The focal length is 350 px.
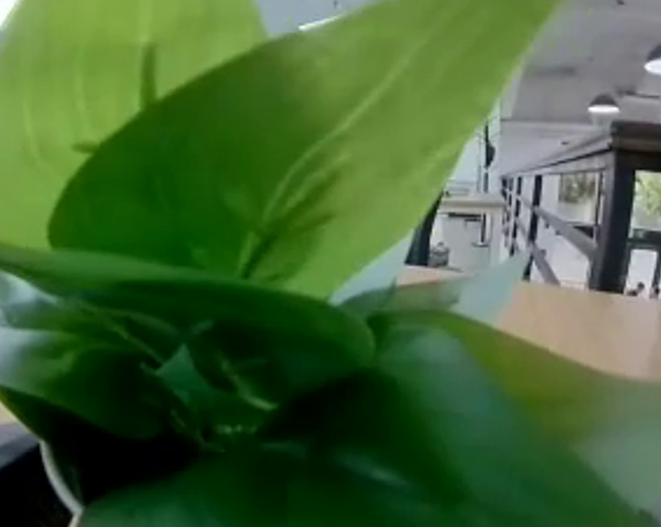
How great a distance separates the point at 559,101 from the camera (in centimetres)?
576.4

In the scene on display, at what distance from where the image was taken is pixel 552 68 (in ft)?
17.831

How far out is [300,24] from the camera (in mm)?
5074

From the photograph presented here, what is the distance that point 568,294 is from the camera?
46.7 cm
